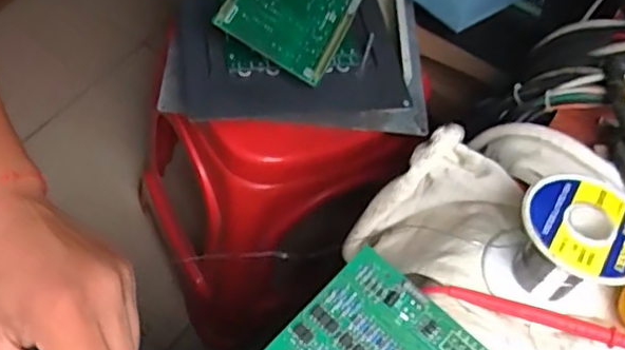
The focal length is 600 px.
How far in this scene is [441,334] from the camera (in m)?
0.32

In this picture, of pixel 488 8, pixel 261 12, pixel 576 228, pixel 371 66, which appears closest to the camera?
pixel 576 228

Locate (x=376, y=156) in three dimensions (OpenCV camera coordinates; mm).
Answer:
(72, -22, 712)

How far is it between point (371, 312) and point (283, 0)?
387 millimetres

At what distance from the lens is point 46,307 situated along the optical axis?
251 mm

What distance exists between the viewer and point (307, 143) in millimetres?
658

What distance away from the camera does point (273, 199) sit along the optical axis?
720mm

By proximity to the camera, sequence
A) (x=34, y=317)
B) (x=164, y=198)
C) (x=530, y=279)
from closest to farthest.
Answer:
(x=34, y=317) < (x=530, y=279) < (x=164, y=198)

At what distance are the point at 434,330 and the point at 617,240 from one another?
10.3 centimetres

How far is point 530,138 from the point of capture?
0.45 metres

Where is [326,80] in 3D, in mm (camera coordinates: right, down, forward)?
(14, -99, 632)

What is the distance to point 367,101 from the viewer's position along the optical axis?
62.9 cm

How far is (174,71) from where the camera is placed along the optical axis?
663mm

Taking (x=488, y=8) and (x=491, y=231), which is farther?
(x=488, y=8)

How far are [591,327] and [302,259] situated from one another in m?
0.51

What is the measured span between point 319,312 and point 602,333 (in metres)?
0.15

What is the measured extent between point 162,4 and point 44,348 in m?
1.23

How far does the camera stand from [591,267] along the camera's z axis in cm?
31.6

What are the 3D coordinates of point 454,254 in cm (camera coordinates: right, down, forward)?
(8.7, 4.9, 38.9)

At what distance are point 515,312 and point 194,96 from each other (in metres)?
0.40

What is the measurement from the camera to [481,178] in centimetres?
40.5

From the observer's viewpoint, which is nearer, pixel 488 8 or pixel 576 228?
pixel 576 228

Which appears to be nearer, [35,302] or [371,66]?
[35,302]
